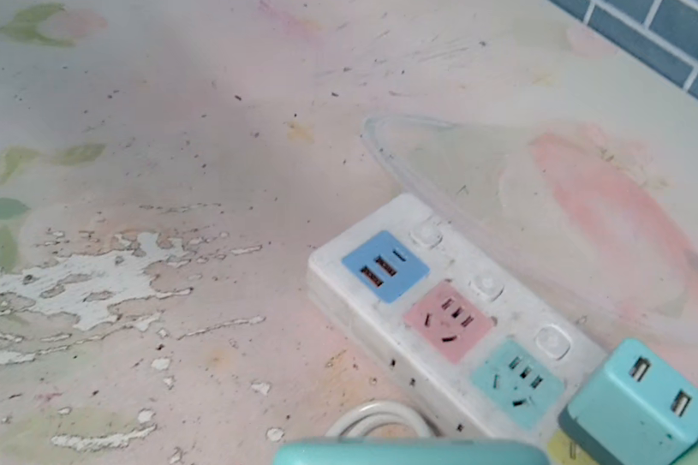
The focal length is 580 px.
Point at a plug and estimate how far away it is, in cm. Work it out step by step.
Location: (636, 413)
Edges: (596, 459), (676, 372)
Span in the image = √((676 − 596)² + (459 − 372)²) = 118 px
Physical span ≈ 4.9 cm
Distance from the camera = focal length × physical span ÷ span in the image = 580 × 4.9 ÷ 118 = 24.1 cm
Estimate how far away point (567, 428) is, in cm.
26.3
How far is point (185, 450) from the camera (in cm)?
25.8
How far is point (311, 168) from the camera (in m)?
0.390
